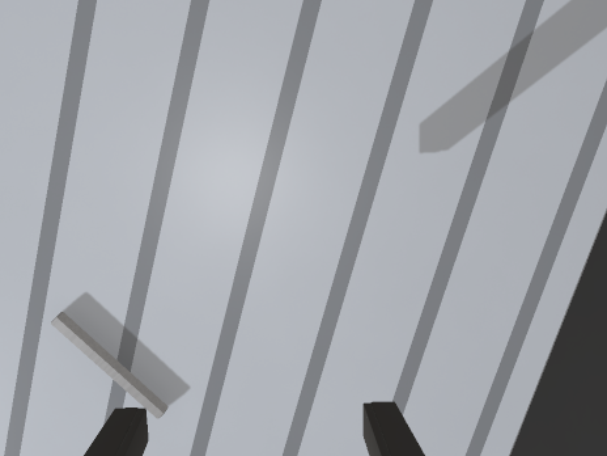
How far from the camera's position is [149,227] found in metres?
0.187

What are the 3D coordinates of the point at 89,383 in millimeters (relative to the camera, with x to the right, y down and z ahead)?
(-88, 64, 198)

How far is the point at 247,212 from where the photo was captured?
7.46 inches

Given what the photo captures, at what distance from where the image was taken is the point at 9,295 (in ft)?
0.617

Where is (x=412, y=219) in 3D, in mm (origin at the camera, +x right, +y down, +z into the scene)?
(42, -3, 195)

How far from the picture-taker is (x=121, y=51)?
175 mm

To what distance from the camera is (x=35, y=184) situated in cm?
18.1

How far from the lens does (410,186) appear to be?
193 millimetres

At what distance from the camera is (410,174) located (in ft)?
0.629

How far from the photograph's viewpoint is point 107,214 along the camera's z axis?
18.5cm

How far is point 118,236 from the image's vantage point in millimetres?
187

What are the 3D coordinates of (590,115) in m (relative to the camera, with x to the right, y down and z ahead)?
(0.107, -0.042, 0.193)
